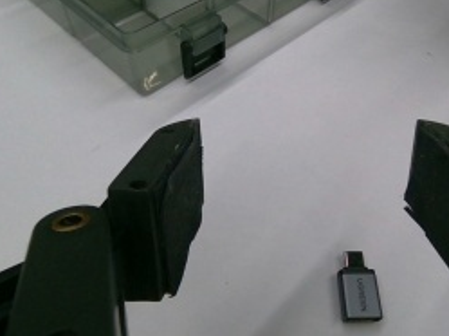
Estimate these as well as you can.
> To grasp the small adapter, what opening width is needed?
1.5 cm
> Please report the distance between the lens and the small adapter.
14.8 cm
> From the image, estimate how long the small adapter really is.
2.6 cm
